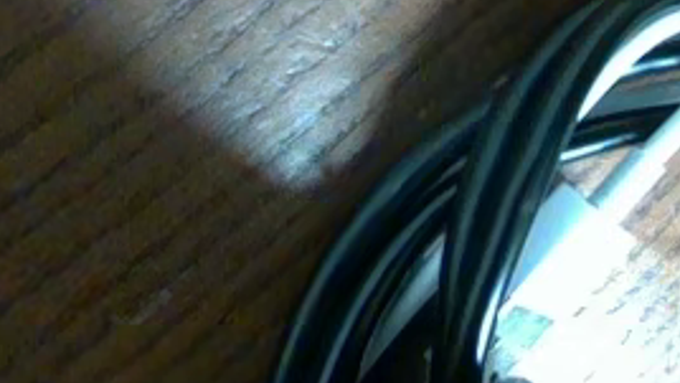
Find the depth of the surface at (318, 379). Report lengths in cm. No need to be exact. Roughly 9 centimeters.
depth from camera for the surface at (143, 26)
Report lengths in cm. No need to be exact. About 8 centimeters from the camera.
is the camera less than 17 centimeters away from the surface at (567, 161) Yes.
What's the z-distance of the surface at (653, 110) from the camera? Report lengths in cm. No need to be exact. Around 9 centimeters.
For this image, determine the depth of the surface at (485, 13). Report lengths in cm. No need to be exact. It's roughly 9 centimeters from the lens.
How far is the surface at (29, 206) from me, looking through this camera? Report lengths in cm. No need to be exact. 8 centimeters, roughly.
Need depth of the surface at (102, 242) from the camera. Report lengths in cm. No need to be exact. The camera is 8 centimeters from the surface at (102, 242).
